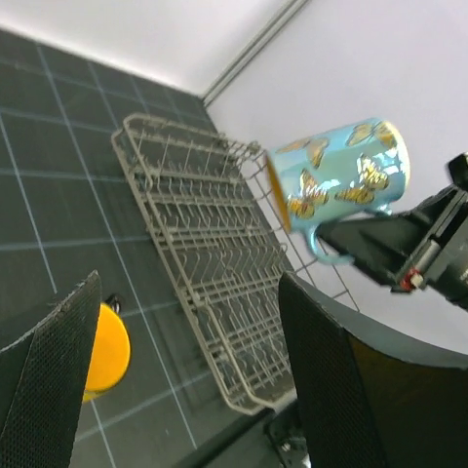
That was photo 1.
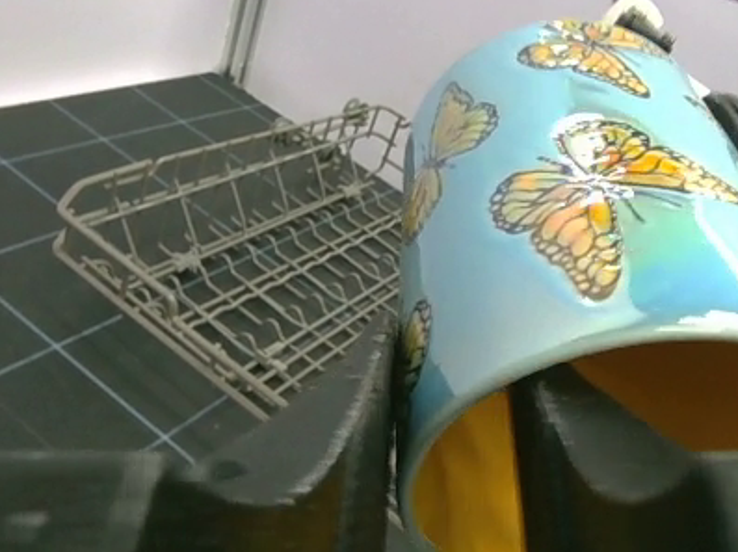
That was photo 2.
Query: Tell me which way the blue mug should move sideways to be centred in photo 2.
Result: Left
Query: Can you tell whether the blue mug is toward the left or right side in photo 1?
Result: Right
